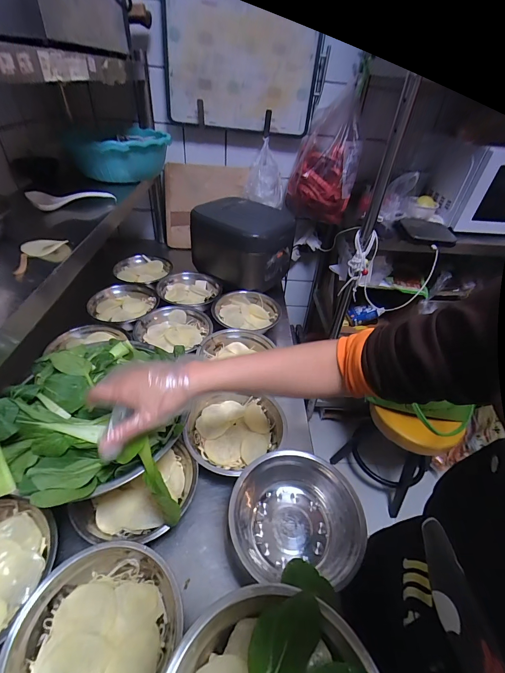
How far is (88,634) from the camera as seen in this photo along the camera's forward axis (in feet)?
1.204

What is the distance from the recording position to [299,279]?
146.9 centimetres

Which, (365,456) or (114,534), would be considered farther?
(365,456)

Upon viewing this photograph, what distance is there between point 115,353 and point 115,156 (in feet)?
1.980

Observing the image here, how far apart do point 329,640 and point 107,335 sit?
0.717 meters

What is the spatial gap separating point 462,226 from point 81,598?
126.5 centimetres

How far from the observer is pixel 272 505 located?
510 millimetres

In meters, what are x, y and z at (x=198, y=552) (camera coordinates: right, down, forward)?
(-0.083, 0.334, 0.481)

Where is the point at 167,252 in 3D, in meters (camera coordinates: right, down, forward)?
(-0.347, -0.343, 1.280)

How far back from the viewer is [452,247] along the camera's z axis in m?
0.941

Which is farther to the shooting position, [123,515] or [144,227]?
[144,227]

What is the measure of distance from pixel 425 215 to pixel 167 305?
898 mm

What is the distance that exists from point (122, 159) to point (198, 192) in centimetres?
35.5

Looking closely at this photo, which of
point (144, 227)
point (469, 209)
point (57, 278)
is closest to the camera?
point (57, 278)

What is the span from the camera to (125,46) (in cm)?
89.0

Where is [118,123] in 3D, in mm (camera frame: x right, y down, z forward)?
(-444, -704, 1029)

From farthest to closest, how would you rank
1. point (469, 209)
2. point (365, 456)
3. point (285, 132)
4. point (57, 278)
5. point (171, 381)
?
point (365, 456) > point (285, 132) > point (469, 209) > point (57, 278) > point (171, 381)

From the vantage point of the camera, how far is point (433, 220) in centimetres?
103.7

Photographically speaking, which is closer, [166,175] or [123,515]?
[123,515]

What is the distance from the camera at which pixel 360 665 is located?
10.72 inches

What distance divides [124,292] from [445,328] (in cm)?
85.5

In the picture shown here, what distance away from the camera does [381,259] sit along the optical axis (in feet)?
3.513

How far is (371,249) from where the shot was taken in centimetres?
96.6
